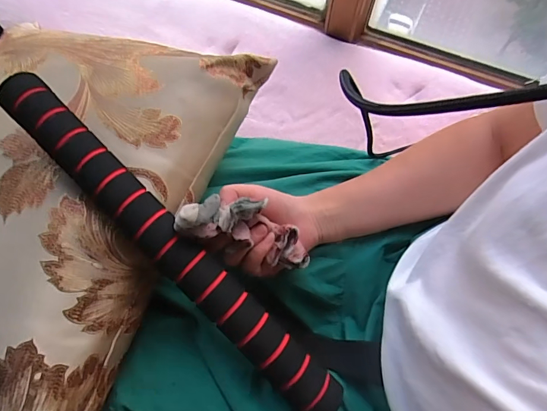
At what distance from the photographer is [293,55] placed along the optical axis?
652 millimetres

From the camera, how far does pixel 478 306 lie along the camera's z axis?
270 millimetres

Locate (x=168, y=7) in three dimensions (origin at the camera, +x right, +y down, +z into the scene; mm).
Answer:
(-175, -328, 668)

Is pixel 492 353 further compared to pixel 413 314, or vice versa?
pixel 413 314

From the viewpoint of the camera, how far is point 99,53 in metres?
0.437

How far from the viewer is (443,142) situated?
0.409 m

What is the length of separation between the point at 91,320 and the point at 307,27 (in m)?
0.567

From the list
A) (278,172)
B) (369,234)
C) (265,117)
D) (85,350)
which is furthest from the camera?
(265,117)

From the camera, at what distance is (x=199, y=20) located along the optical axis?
661mm

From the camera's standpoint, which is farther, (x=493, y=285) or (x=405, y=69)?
(x=405, y=69)

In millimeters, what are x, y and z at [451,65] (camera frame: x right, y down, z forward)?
(278, -220, 666)

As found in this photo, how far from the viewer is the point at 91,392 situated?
350 mm

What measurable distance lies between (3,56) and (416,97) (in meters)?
0.560

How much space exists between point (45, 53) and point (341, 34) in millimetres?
444

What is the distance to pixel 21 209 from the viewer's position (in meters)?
0.355

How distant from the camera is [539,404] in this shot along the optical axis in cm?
19.8

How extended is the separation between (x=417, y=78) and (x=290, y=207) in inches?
14.46

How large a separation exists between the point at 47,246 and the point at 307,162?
31.1 cm

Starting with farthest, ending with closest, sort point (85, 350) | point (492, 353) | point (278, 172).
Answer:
1. point (278, 172)
2. point (85, 350)
3. point (492, 353)

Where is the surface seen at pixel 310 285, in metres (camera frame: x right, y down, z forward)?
(0.037, 0.081, 0.417)

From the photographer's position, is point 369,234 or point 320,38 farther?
point 320,38

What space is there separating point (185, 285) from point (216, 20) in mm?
490

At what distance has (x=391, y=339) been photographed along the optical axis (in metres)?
0.357
